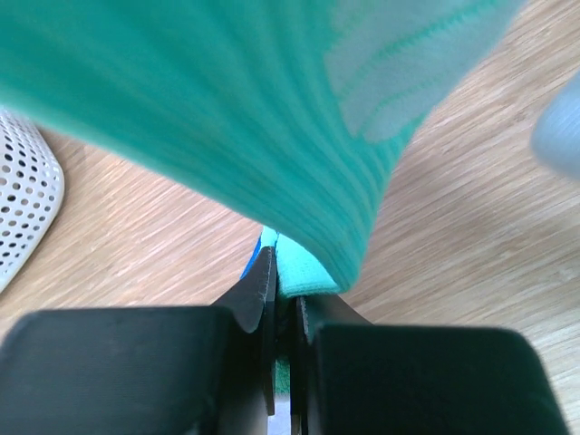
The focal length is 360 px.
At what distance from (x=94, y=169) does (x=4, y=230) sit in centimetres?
9.7

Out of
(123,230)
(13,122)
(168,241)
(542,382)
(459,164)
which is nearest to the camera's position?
(542,382)

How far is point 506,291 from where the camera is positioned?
0.593 feet

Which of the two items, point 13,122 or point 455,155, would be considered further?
point 13,122

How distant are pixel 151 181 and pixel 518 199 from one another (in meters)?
0.285

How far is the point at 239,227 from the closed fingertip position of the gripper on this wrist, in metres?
0.123

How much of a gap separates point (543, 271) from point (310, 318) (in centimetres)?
15.6

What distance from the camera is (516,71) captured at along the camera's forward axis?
0.210 m

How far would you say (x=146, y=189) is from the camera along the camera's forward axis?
32.4cm

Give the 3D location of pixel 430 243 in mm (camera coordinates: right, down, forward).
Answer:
(80, 15, 204)

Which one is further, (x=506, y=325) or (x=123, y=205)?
(x=123, y=205)

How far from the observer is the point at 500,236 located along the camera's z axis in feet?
0.620

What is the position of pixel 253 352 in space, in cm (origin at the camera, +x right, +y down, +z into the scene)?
(-0.7, 2.5, 6.4)

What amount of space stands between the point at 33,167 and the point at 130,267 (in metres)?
0.147

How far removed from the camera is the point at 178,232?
11.49 inches

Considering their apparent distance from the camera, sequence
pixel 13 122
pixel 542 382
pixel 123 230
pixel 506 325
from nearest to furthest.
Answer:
pixel 542 382 < pixel 506 325 < pixel 123 230 < pixel 13 122

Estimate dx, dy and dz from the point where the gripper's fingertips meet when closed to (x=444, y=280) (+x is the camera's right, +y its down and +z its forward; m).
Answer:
(0.087, 0.017, 0.046)

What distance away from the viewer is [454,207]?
20.4 centimetres

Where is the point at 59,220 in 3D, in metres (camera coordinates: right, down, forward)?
(-0.244, 0.004, 0.370)

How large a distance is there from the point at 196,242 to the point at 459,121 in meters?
0.205

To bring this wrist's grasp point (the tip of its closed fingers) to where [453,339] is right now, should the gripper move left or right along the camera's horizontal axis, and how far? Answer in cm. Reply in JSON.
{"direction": "right", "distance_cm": 1.8}

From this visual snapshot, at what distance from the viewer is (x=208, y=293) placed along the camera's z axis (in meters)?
0.261

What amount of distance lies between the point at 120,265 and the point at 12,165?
0.133 metres

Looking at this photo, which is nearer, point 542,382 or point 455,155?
point 542,382

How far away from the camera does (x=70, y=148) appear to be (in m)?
0.401

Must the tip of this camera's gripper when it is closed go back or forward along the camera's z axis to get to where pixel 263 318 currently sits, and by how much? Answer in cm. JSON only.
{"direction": "back", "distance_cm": 6.7}

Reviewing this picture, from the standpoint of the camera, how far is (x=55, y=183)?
14.15 inches
